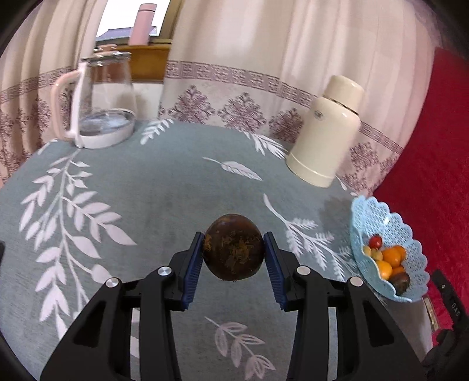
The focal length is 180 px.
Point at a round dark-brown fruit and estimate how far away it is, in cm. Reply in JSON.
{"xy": [233, 248], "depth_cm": 10.4}
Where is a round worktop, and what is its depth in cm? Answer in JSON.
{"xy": [164, 188], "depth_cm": 23.7}
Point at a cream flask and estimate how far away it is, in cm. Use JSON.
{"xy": [325, 132], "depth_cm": 31.3}
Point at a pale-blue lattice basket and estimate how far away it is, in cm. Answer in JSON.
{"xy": [378, 223], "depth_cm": 26.8}
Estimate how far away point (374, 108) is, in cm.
52.5
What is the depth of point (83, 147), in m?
0.264
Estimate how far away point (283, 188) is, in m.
0.311
